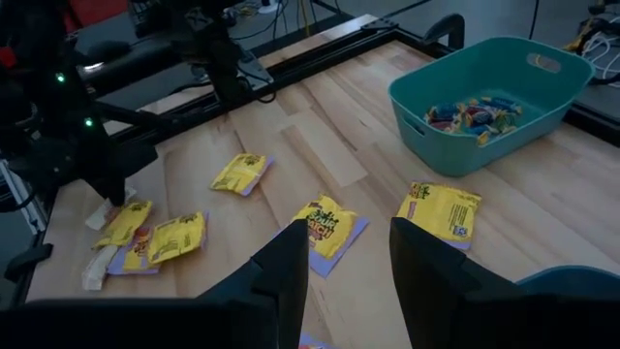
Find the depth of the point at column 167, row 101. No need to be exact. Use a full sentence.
The range from the camera to the point at column 167, row 101 is 28 inches.
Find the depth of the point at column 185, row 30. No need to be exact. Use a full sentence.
The range from the camera to the point at column 185, row 30 is 20 inches.
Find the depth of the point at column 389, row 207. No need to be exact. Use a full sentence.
The range from the camera to the point at column 389, row 207 is 15 inches.
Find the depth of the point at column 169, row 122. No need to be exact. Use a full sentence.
The range from the camera to the point at column 169, row 122 is 23 inches.
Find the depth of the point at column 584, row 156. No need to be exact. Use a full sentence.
The range from the camera to the point at column 584, row 156 is 14 inches.
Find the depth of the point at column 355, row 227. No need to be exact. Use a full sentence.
The range from the camera to the point at column 355, row 227 is 14 inches.
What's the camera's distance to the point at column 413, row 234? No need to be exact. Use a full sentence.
Looking through the camera, the point at column 413, row 234 is about 3 inches away.
